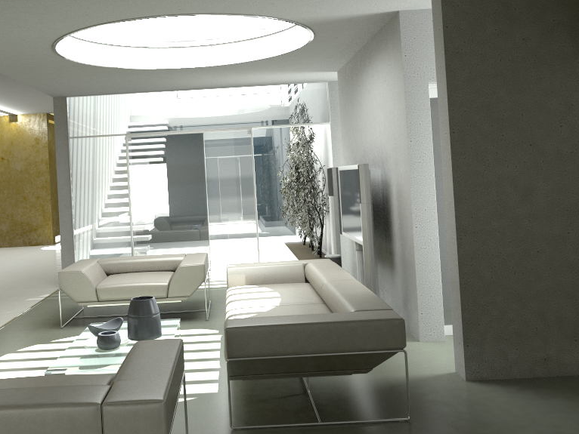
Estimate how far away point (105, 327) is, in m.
5.292
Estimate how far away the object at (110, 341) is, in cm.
496.8
